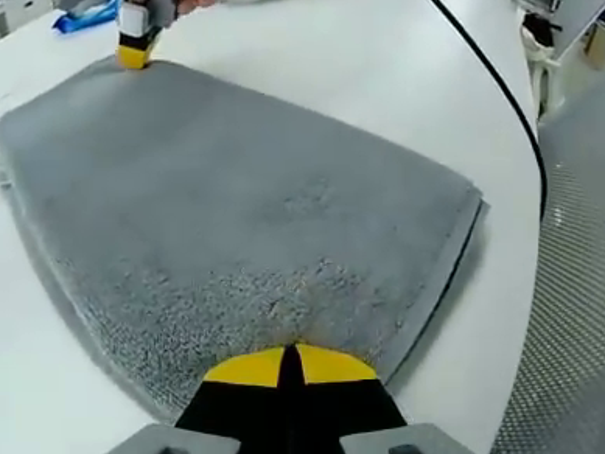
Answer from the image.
- depth of pixel x=302, y=115: 195 mm
- pixel x=195, y=86 distance from viewpoint: 217 mm
- nearer item, pixel x=128, y=193 vs pixel x=173, y=294: pixel x=173, y=294
- camera proximity pixel x=279, y=182 vs pixel x=325, y=36: pixel x=279, y=182
- measured depth of pixel x=78, y=350: 116 mm
